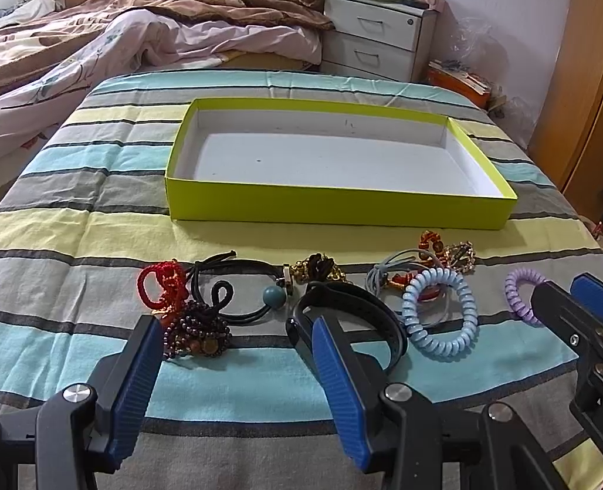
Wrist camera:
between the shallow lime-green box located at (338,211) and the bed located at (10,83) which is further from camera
the bed
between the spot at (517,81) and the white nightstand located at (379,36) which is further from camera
the spot at (517,81)
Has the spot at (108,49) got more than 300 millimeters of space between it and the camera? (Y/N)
Y
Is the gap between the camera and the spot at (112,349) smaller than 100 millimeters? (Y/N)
N
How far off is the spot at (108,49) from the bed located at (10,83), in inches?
10.3 inches
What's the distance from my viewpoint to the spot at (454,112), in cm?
46.5 centimeters
